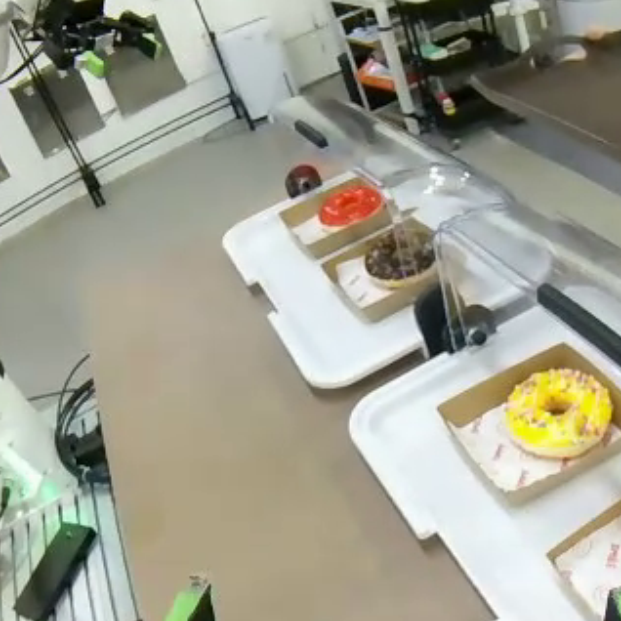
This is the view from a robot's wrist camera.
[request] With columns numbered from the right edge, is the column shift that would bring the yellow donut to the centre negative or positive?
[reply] positive
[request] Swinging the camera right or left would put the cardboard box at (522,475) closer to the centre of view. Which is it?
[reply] right
